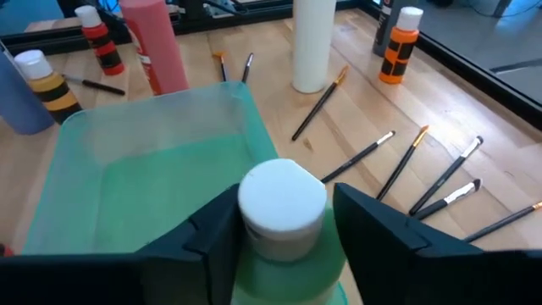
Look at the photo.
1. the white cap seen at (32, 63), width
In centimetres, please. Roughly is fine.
About 3 centimetres.
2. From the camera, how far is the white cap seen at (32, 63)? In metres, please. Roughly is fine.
It's about 0.29 metres away.
